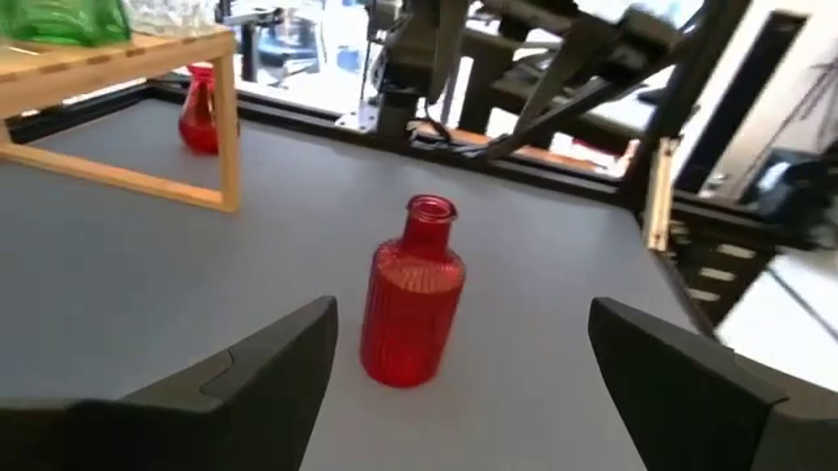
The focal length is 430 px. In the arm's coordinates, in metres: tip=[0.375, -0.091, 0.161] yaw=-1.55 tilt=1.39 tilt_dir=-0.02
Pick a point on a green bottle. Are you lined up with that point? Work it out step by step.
Green bottle: pixel (85, 24)
Spot straight below the gripper: below the picture
Offset right in the picture ≈ -0.203 m
Offset up in the picture ≈ 0.168 m
Picture right, in the arm's axes = (cos(yaw), sin(yaw)) = (cos(-1.55), sin(-1.55)) = (0.021, -1.000)
Picture up, in the arm's axes = (-sin(yaw), cos(yaw)) = (1.000, 0.021)
Move = offset right · picture right + offset up · picture up = -0.203 · (0.021, -1.000) + 0.168 · (1.000, 0.021) = (0.164, 0.207) m
Goal = tip + move = (0.375, -0.091) + (0.164, 0.207) = (0.539, 0.116) m
Distance to move = √(0.164² + 0.207²) = 0.264 m
Lined up (within 0.02 m)? 0.264 ≥ 0.02, so no
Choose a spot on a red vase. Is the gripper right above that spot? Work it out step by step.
Red vase: pixel (417, 279)
Spot straight below the gripper: below the picture
Offset right in the picture ≈ 0.001 m
Offset up in the picture ≈ 0.117 m
Picture right, in the arm's axes = (cos(yaw), sin(yaw)) = (cos(-1.55), sin(-1.55)) = (0.021, -1.000)
Picture up, in the arm's axes = (-sin(yaw), cos(yaw)) = (1.000, 0.021)
Move = offset right · picture right + offset up · picture up = 0.001 · (0.021, -1.000) + 0.117 · (1.000, 0.021) = (0.117, 0.001) m
Goal = tip + move = (0.375, -0.091) + (0.117, 0.001) = (0.492, -0.090) m
Distance to move = √(0.117² + 0.001²) = 0.117 m
Lined up (within 0.02 m)? 0.117 ≥ 0.02, so no
